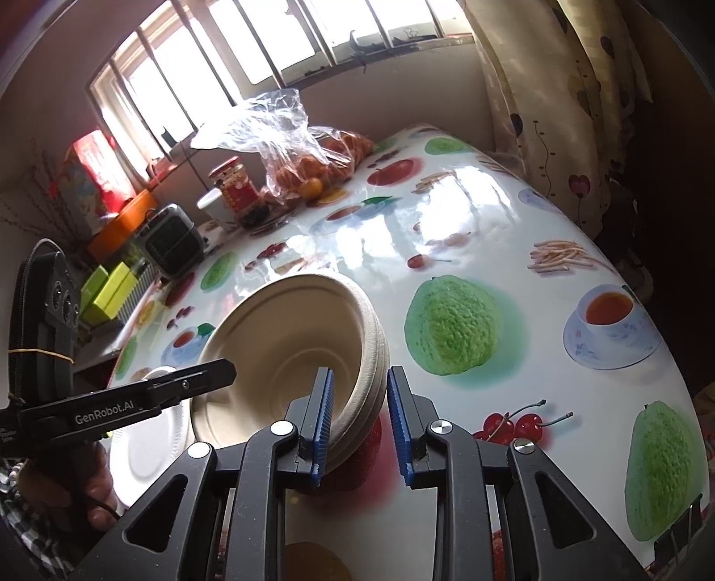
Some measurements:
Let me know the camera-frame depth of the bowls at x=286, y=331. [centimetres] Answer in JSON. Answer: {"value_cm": 19.1}
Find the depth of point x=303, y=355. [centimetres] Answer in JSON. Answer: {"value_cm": 19.1}
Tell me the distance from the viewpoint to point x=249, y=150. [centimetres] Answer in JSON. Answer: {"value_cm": 44.9}
